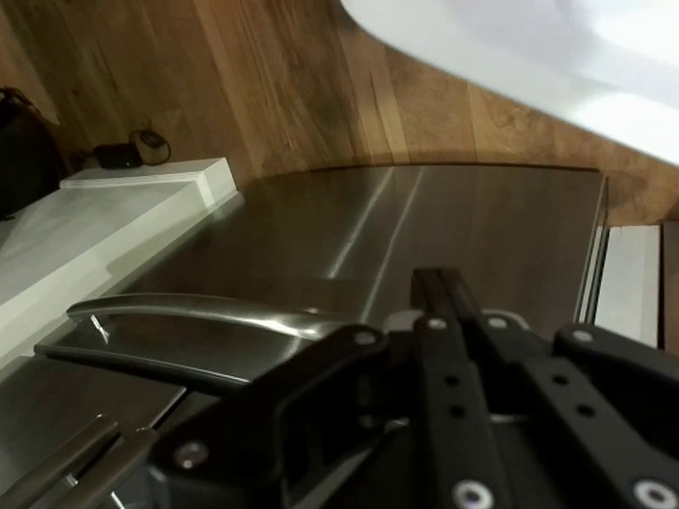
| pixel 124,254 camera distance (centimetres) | 114.4 |
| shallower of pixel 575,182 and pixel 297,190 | pixel 575,182 |
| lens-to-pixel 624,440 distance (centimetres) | 7.8 |
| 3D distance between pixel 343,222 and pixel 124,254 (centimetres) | 50.0 |
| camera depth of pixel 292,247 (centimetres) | 97.3 |
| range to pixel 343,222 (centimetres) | 101.2 |
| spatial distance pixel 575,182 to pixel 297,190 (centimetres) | 60.6 |
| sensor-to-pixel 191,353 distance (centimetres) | 70.3 |
